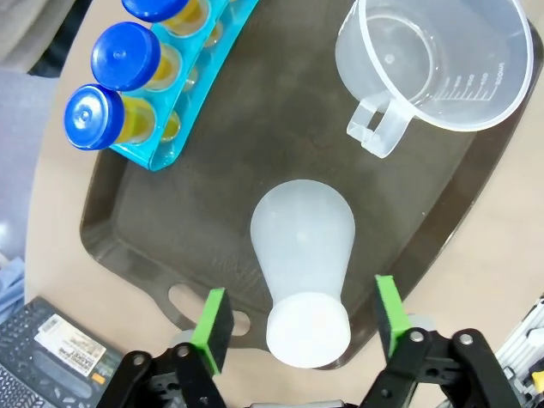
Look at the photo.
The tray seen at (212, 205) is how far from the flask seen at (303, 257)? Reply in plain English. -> It comes to 12.1 centimetres.
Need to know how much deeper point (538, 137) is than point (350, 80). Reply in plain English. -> Roughly 3.0 centimetres.
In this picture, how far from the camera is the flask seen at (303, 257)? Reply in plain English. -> Roughly 16.6 centimetres.
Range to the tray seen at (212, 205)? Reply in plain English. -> 26.3 centimetres.
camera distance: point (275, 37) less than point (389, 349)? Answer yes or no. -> no
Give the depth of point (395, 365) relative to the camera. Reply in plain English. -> Somewhere near 8.2 centimetres.
